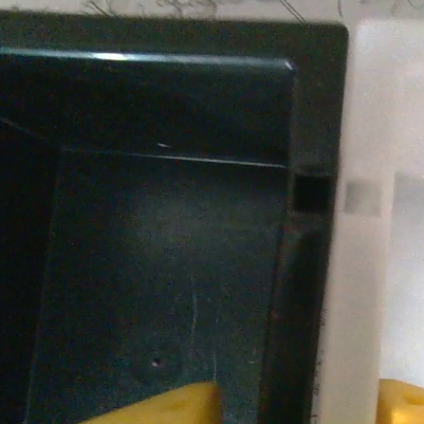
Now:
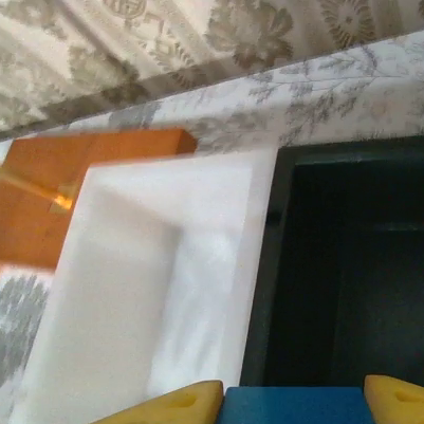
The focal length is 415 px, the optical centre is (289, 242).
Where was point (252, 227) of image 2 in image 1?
out of view
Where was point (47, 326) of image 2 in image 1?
out of view
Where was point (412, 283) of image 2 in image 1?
[143, 234]
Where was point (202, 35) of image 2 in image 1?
out of view
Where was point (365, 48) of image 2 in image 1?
out of view
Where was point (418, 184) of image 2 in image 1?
[99, 99]
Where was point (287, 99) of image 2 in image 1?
out of view
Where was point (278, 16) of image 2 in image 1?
out of view
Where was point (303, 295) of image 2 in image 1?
out of view
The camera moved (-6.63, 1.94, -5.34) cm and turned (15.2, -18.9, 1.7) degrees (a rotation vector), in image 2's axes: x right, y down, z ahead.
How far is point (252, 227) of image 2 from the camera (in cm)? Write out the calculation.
In image 1: out of view, so can't triangulate
Depth by eye ≈ 17.7 cm
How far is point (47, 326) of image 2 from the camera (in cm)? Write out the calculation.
In image 1: out of view, so can't triangulate
Depth by eye ≈ 20.8 cm
